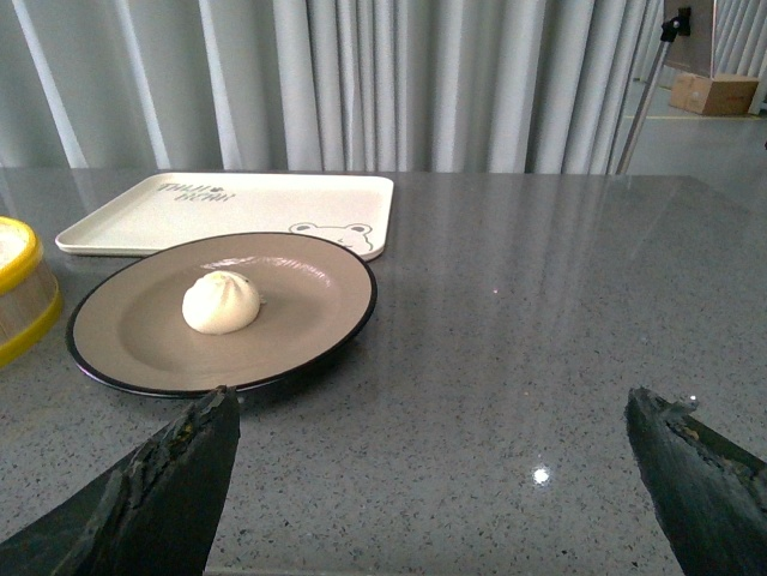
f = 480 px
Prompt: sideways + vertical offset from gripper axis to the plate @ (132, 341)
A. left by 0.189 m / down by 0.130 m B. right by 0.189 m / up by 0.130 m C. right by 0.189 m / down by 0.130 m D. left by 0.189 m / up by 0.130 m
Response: A.

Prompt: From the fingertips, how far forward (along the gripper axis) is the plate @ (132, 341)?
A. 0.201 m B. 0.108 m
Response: A.

